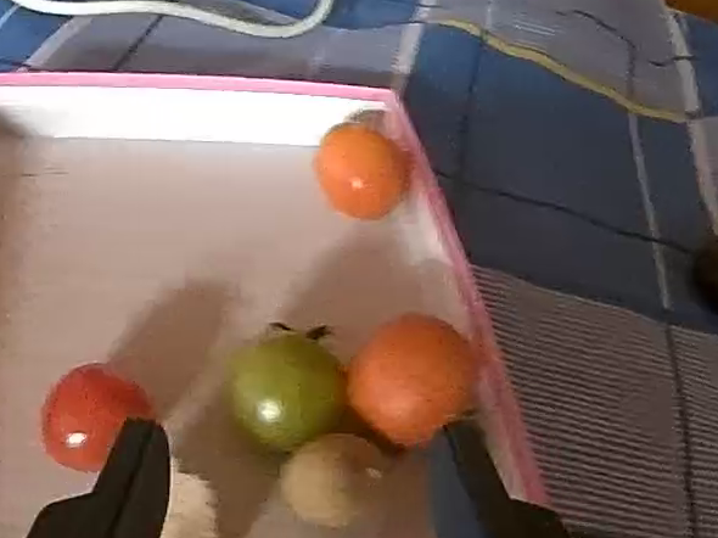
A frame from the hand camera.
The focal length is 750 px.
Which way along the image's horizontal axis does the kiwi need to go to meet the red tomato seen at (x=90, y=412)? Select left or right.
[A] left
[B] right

[A]

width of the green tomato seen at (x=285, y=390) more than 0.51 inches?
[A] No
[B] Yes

[B]

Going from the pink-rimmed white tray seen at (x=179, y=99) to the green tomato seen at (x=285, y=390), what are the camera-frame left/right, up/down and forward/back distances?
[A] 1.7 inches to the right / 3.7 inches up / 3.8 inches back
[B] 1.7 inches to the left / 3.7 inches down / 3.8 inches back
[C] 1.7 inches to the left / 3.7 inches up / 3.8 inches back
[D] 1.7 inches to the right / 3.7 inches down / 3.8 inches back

[D]

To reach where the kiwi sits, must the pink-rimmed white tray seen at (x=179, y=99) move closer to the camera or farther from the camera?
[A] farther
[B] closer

[B]

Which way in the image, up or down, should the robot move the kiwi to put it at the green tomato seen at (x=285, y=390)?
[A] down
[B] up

[B]

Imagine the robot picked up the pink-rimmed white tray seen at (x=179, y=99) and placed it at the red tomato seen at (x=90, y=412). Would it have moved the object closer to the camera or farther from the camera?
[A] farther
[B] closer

[B]

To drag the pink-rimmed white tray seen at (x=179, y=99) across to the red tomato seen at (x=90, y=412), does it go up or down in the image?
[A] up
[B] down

[B]

